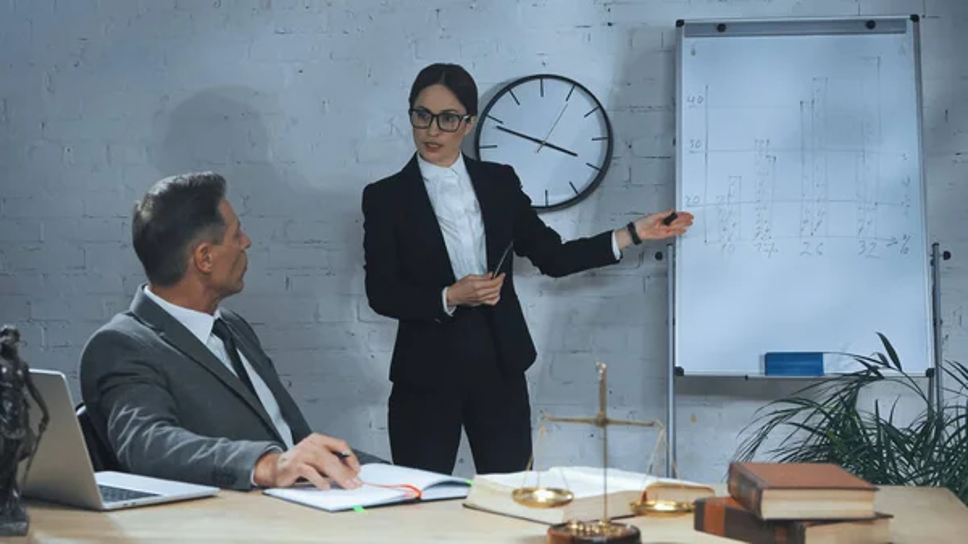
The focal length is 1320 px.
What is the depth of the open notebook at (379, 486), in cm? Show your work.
Edges: (273, 497), (460, 477)
True size: about 29.3 cm
Size in the image = sqrt((460 - 273)^2 + (497 - 477)^2) = 188 px
Distance from the camera = focal length * true size / size in the image = 1320 * 29.3 / 188 = 205.7 cm
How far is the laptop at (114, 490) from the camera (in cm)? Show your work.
Edges: (20, 489), (219, 489)
True size: about 29.1 cm
Size in the image = 219 - 20 = 199 px
Distance from the camera = focal length * true size / size in the image = 1320 * 29.1 / 199 = 193.0 cm
